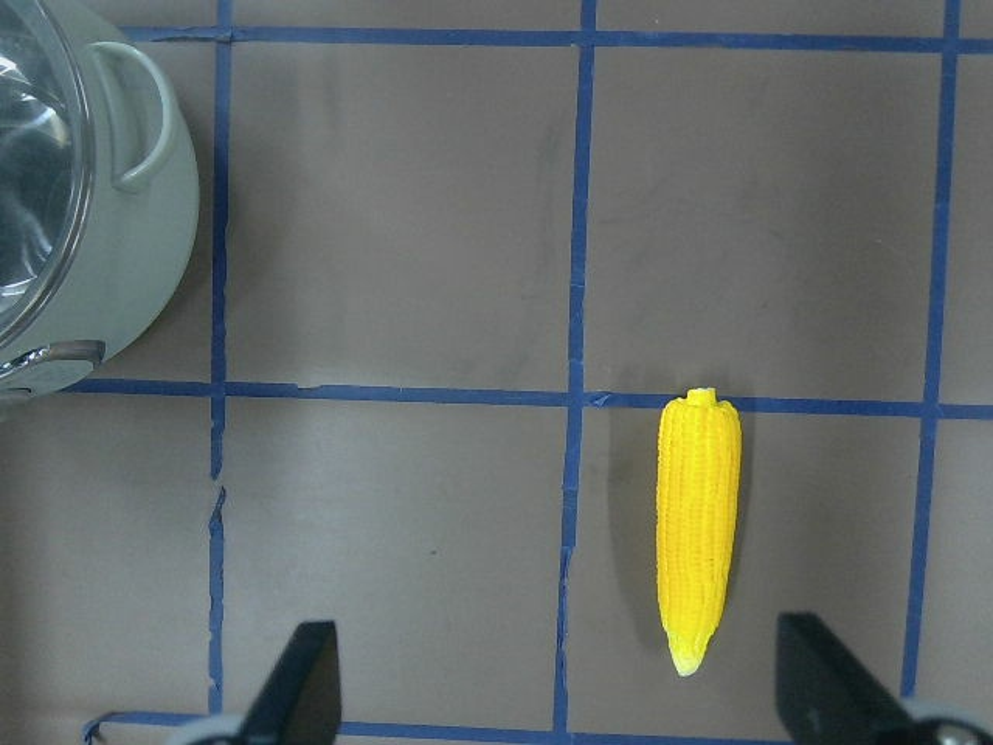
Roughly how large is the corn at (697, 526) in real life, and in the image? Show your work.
Actual size ≈ 18.6 cm
Opposite edges: (693, 673), (701, 389)
Apparent size = √((701 − 693)² + (673 − 389)²) = 284 px
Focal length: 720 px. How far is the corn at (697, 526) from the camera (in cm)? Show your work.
Distance from the camera = focal length × actual size / apparent size = 720 × 18.6 / 284 = 47.2 cm
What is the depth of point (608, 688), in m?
0.501
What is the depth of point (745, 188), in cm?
47.2
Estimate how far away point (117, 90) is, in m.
0.369
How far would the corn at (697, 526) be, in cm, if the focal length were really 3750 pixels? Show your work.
Distance from the camera = focal length × actual size / apparent size = 3750 × 18.6 / 284 = 245.6 cm
